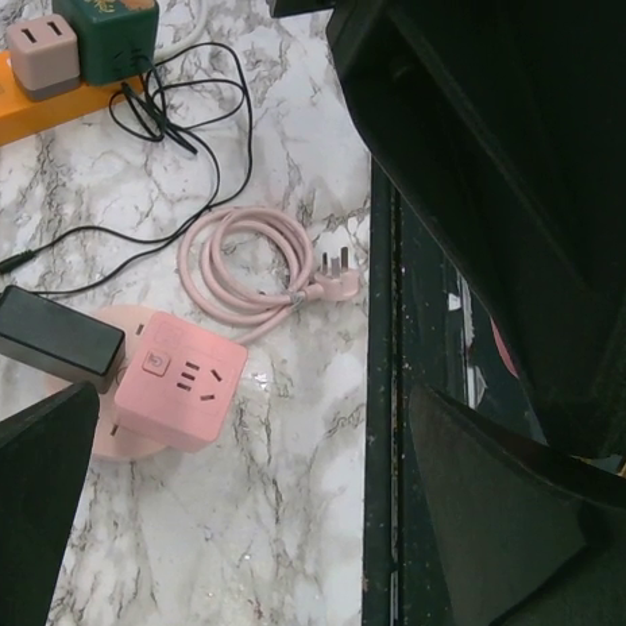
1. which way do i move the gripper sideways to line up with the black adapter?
left
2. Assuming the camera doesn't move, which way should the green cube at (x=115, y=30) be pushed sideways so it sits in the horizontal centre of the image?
right
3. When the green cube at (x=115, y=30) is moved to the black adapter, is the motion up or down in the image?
down
